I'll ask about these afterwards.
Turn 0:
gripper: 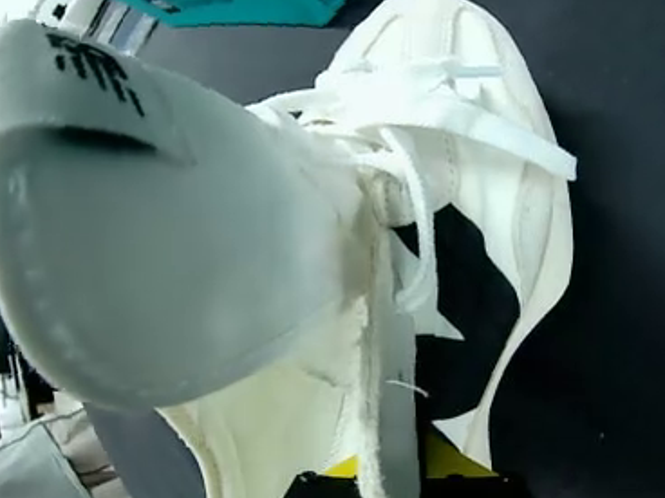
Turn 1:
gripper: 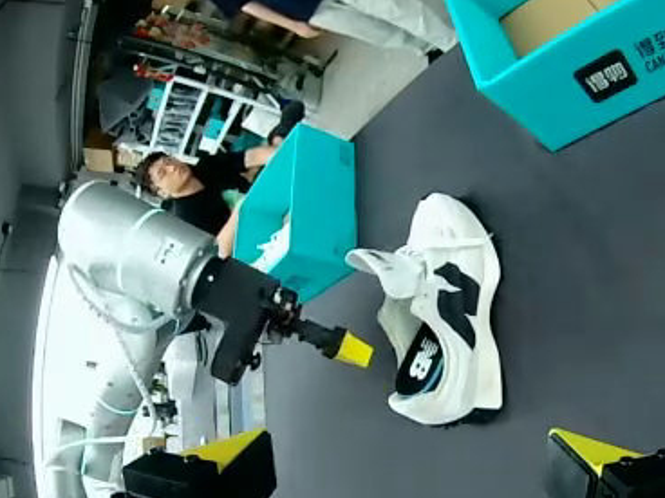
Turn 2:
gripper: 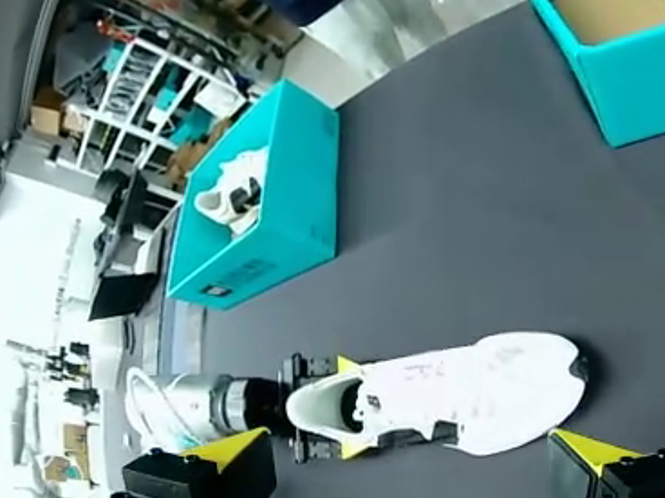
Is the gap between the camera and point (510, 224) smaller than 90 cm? yes
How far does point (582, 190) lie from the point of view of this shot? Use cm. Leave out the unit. 31.9
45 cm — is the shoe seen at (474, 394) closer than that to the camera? yes
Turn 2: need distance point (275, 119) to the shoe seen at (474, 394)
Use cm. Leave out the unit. 48.1
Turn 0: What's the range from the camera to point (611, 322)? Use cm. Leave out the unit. 14.7
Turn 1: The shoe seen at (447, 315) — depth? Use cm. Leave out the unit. 38.6
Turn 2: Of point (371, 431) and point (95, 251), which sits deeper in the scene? point (95, 251)
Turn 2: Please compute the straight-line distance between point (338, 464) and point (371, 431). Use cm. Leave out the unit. 17.7
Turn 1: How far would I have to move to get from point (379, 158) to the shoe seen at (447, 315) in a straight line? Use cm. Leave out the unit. 41.4
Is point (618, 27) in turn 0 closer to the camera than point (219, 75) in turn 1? yes
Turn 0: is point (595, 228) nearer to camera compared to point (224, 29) yes
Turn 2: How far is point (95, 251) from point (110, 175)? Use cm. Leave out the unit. 92.5
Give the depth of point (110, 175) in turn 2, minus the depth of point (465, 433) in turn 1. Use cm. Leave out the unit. 366.7
